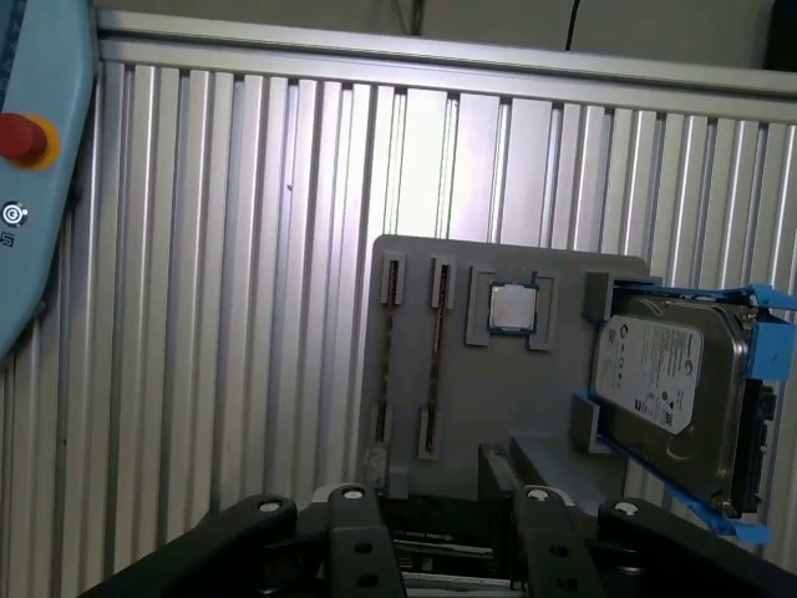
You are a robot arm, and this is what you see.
> Which is further into the scene, the drive or the pendant?
the pendant
> Would you say the CPU is wider than 0.016 metres?
yes
> Judging from the image, how far is the pendant at (x=39, y=212) from the drive at (x=659, y=385)?
about 0.412 metres
> Distance from the CPU at (x=509, y=308) to the ram at (x=435, y=361)?
about 0.067 metres
